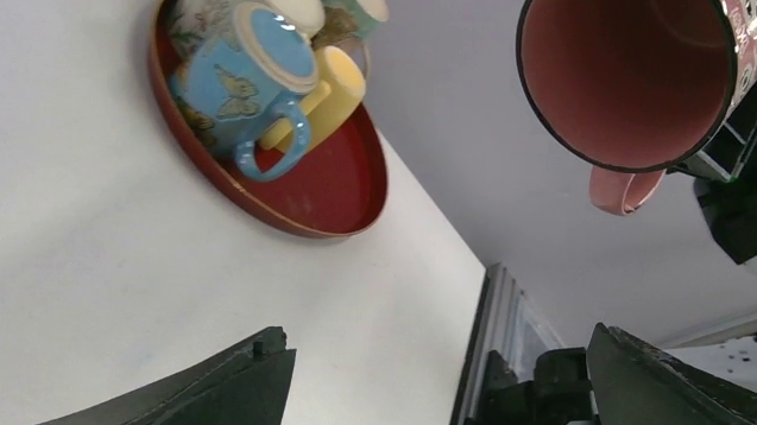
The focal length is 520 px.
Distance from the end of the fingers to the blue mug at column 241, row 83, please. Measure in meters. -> 0.346 meters
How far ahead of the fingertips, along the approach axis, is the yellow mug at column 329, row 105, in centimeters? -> 36.8 centimeters
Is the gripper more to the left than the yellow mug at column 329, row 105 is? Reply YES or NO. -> NO
